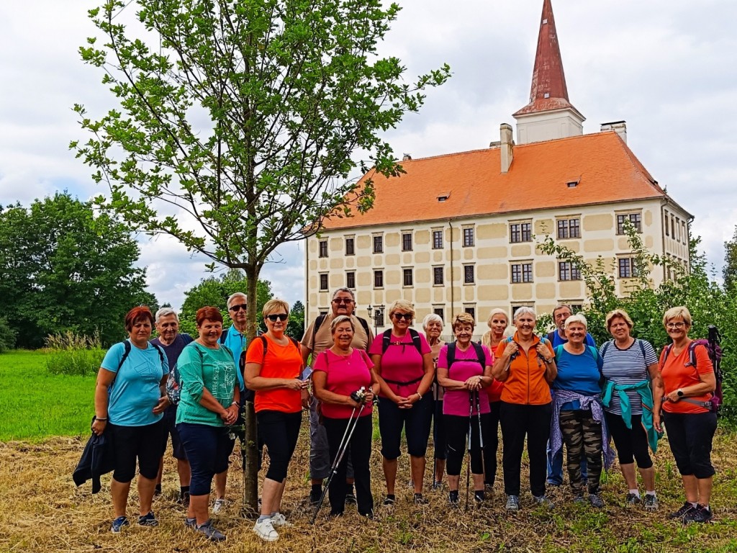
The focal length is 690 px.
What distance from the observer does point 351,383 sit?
18.4 ft

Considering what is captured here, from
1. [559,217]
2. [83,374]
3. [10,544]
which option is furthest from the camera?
[559,217]

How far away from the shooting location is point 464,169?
44500 mm

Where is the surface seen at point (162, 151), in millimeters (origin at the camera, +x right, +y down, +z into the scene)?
(-1643, -995, 5461)

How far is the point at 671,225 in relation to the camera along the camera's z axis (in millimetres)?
37781

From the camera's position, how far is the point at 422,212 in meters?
43.0

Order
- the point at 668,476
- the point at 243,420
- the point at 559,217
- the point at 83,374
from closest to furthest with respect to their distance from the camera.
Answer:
1. the point at 243,420
2. the point at 668,476
3. the point at 83,374
4. the point at 559,217

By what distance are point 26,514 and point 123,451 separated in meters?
1.43

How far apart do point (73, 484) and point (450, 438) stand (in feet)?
12.8

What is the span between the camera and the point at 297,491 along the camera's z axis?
6824mm

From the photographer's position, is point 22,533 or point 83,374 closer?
point 22,533

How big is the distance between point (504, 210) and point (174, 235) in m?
35.8

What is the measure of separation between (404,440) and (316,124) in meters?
5.16

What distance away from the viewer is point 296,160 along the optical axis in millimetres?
5895

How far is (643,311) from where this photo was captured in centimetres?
1108

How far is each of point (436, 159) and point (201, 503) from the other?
43.0 metres

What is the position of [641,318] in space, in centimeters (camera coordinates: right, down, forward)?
(443, 68, 1112)

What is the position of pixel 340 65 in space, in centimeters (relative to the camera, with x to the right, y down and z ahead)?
(-22, -171, 555)

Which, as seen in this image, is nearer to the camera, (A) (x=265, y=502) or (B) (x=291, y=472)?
(A) (x=265, y=502)

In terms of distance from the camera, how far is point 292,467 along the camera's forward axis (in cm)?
793

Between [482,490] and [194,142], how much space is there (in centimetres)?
396

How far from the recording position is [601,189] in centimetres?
3766

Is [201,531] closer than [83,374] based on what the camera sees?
Yes
